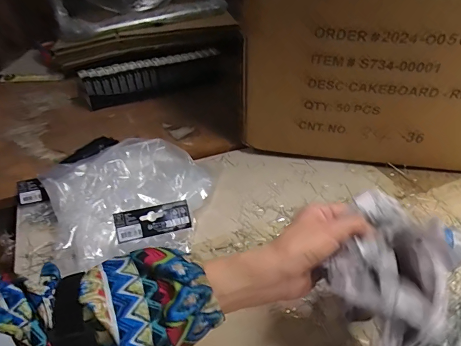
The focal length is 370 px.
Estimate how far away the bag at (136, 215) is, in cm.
56.1
